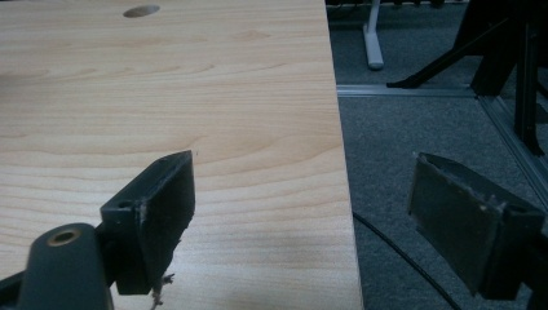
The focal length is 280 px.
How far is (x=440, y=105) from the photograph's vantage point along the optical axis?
1191mm

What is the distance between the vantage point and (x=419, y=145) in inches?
40.95

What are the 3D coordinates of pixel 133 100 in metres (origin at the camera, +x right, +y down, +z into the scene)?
(-0.114, -0.045, 0.228)

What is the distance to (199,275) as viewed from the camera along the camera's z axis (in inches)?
4.91

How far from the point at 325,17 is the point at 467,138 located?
0.986 m

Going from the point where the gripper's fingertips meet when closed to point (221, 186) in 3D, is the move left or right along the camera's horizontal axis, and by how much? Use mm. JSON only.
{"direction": "left", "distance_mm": 38}

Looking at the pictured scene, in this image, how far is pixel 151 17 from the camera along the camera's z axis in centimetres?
36.4

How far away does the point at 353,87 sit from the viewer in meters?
1.302

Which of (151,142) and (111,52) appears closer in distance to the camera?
(151,142)

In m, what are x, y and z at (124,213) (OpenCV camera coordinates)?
(-0.034, 0.013, 0.063)

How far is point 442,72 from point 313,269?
4.993ft

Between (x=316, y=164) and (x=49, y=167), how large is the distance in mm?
170

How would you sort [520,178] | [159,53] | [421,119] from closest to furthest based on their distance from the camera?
[159,53], [520,178], [421,119]

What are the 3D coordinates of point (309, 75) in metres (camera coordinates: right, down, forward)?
(0.030, -0.067, 0.237)

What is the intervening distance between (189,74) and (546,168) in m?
1.189

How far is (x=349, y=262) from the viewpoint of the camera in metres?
0.124

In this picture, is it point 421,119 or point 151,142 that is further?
point 421,119

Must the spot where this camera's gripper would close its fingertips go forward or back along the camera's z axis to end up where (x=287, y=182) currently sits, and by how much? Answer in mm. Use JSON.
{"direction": "forward", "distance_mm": 46}

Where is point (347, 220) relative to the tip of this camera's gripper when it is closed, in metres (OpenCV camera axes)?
(0.027, 0.026, 0.026)

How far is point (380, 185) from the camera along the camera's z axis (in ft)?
3.046

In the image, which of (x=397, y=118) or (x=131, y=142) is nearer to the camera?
(x=131, y=142)

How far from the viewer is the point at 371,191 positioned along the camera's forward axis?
915 mm

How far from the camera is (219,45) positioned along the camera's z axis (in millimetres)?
291

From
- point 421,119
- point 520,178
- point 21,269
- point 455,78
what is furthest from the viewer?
point 455,78

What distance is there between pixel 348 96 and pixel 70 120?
1.203m

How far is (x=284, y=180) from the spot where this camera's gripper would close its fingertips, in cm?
4.8
